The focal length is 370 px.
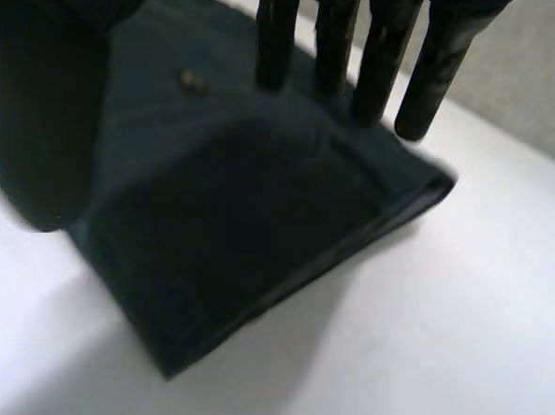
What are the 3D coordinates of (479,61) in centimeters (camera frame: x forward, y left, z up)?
(56.6, -31.1, 22.6)

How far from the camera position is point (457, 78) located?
0.59 m

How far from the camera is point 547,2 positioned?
1.646ft

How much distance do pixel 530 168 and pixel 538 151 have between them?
0.07 meters

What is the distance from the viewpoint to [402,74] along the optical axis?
2.003 feet

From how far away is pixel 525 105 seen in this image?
56.1cm

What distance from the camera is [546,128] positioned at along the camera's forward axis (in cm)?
56.0

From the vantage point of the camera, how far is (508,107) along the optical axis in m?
0.57

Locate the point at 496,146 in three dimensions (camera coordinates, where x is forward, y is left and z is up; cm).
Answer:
(54.3, -32.1, 9.0)

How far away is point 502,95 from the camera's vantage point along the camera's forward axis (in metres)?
0.57

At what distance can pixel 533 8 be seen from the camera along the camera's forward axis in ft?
1.68

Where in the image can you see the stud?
(190, 79)

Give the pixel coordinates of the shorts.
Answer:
(251,222)

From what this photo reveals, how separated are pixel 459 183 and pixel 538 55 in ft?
0.85
